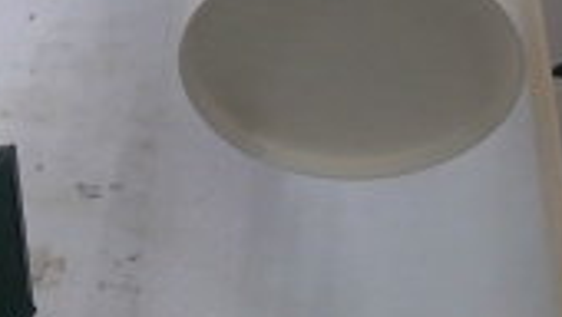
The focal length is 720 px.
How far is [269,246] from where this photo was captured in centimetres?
24.3

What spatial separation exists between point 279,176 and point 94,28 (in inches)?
3.89

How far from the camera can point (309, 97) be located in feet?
0.381

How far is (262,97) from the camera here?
0.117 m

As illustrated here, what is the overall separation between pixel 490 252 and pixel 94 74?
0.524 ft

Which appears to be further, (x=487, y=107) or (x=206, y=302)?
(x=206, y=302)

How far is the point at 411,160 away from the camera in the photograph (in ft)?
0.415

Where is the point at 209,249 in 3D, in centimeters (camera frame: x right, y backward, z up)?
(-2.4, -24.2, -3.1)

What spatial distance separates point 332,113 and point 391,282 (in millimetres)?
134

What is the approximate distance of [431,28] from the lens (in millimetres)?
103

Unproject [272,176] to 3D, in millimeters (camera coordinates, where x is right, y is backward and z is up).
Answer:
(-3, -256, -7)

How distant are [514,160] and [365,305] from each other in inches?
3.16

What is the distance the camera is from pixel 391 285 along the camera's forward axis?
0.784 feet

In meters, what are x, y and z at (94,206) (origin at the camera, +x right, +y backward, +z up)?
(-0.065, -0.247, -0.017)

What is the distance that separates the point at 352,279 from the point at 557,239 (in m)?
0.074

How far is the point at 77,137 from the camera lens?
260 millimetres

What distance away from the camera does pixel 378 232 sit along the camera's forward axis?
9.77 inches

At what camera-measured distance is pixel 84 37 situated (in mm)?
282

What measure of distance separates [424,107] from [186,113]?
0.163 m
